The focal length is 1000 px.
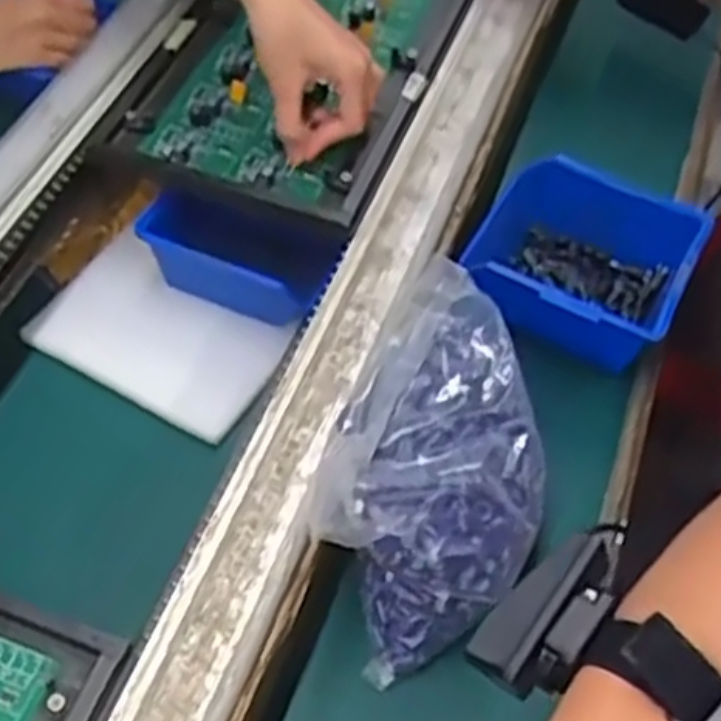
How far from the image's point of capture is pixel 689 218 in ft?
2.068

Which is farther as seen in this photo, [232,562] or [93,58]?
[93,58]

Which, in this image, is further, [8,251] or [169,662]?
[8,251]

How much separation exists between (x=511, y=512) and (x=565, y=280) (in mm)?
219

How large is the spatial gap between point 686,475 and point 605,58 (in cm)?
69.5

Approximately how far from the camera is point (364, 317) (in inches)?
22.65

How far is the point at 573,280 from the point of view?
0.674m

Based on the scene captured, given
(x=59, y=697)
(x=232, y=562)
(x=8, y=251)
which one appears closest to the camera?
(x=59, y=697)

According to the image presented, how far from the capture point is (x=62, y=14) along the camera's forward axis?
741 mm

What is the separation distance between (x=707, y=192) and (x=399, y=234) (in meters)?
0.493

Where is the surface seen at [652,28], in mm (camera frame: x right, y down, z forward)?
(228, -260, 790)

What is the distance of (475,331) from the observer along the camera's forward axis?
0.527 metres

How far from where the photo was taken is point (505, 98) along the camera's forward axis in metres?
0.687

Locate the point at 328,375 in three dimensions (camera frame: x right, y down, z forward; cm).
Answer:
(-1.7, 0.8, 54.8)

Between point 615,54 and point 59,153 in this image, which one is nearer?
point 59,153

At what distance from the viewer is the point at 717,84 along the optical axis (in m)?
0.826

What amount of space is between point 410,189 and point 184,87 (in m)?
0.189

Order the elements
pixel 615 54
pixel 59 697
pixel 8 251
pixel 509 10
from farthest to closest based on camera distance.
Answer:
pixel 615 54 → pixel 509 10 → pixel 8 251 → pixel 59 697

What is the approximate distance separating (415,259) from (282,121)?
0.124 metres

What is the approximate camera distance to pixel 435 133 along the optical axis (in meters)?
0.654

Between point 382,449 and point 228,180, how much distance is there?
22.8 cm

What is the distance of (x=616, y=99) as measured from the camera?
0.861 metres

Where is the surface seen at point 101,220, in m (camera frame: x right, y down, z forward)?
(-0.191, -0.103, 0.728)
